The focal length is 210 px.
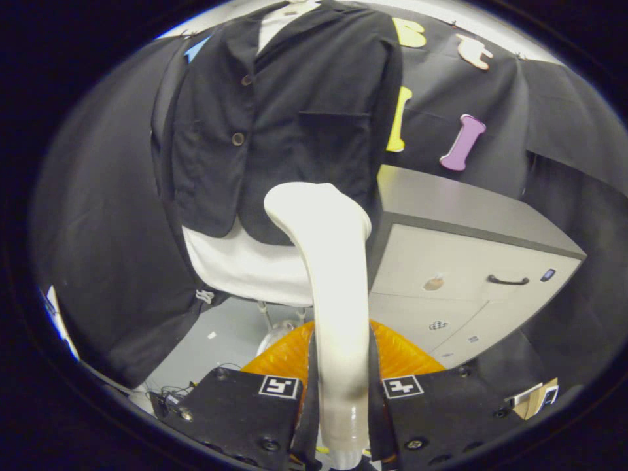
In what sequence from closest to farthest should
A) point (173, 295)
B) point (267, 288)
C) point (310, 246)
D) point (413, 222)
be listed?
point (310, 246)
point (413, 222)
point (267, 288)
point (173, 295)

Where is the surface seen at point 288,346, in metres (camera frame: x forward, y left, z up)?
(0.103, 0.017, -0.069)

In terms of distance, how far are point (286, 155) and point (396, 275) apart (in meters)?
0.26

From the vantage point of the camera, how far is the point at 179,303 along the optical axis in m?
1.15

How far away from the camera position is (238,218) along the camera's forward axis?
356 mm

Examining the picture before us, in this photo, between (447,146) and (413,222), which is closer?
(413,222)

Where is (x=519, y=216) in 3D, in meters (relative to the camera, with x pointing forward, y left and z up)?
(0.294, -0.425, 0.055)

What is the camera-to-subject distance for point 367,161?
31.3 cm

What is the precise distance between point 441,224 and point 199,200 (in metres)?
0.39

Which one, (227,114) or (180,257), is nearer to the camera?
(227,114)

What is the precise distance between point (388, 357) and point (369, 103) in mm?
341

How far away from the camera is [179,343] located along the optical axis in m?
0.85

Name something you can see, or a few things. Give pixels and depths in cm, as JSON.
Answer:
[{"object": "black jacket", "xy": [288, 118], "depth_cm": 26.7}, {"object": "grey cabinet", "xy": [478, 261], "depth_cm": 24.9}, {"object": "white garment steamer", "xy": [329, 275], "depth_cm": 12.3}, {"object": "black handle", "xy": [508, 281], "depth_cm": 26.6}]

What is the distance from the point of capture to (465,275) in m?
0.27

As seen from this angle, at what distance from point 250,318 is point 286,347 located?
3.710ft

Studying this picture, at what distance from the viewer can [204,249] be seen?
0.41 meters

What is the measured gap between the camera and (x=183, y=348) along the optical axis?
0.82 metres

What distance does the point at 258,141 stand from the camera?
289 millimetres
